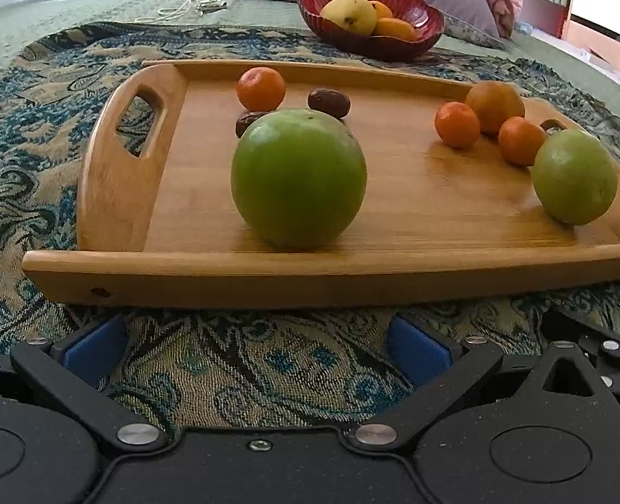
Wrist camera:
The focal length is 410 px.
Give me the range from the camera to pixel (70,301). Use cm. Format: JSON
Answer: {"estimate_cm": 13.6}
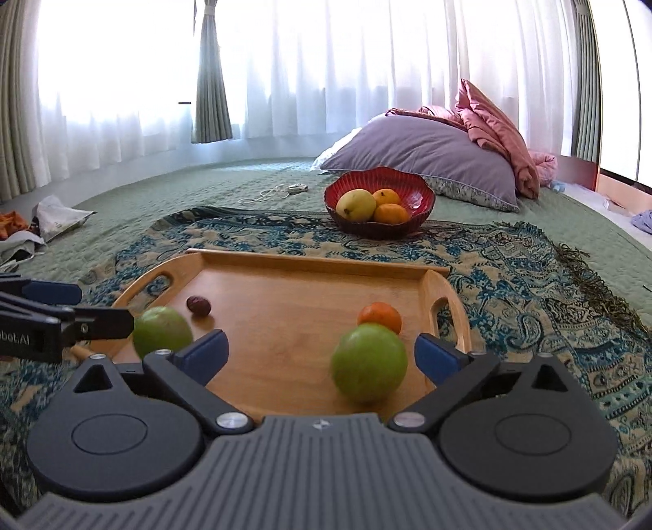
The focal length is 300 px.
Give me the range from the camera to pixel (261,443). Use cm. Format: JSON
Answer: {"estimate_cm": 5.0}
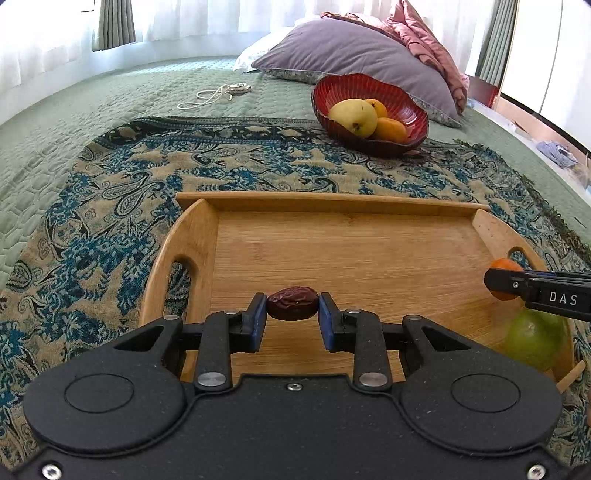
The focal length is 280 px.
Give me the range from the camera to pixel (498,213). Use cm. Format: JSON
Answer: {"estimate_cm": 33.2}
